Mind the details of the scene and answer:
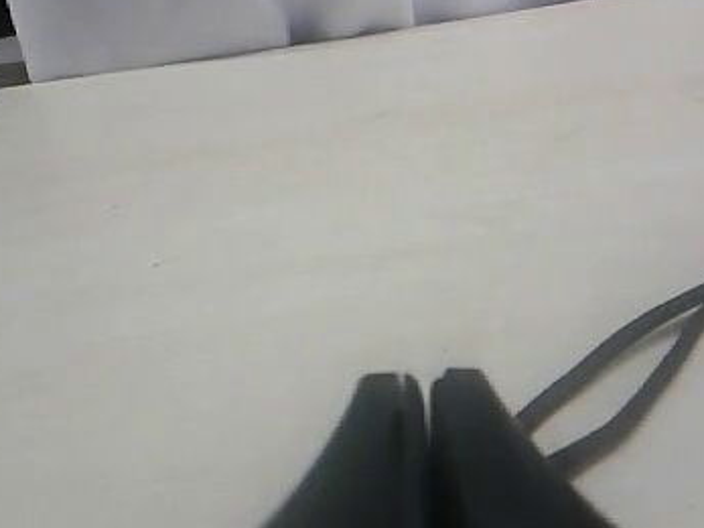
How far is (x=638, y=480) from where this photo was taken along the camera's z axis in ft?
1.111

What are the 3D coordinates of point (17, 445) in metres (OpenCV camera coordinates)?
(-0.129, 0.070, 0.402)

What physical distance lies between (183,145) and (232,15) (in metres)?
0.116

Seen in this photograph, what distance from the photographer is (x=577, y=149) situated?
514 mm

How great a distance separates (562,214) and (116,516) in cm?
23.8

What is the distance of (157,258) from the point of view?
1.609 ft

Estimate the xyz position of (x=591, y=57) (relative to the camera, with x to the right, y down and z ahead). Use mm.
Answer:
(145, -125, 594)

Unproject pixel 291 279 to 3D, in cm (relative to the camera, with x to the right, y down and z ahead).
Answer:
(-2.8, 0.7, 46.0)

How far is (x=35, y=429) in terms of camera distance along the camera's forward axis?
1.339ft

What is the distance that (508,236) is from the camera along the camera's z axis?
46.2 centimetres

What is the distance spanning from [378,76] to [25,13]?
0.226m

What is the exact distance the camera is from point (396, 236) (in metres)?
0.475

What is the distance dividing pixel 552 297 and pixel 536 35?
10.50 inches

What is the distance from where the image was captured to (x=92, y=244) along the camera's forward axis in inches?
20.03

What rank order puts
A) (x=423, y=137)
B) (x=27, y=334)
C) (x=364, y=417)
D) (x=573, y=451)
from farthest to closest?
(x=423, y=137), (x=27, y=334), (x=573, y=451), (x=364, y=417)

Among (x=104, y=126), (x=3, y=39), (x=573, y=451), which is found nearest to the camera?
(x=573, y=451)

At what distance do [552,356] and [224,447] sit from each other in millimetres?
132

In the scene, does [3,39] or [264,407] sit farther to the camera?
[3,39]

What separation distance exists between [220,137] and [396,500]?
1.674 feet

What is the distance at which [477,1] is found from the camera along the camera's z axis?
0.662 meters

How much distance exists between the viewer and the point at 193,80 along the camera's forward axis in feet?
2.120

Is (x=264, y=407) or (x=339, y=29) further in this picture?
(x=339, y=29)

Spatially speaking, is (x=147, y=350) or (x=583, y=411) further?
(x=147, y=350)
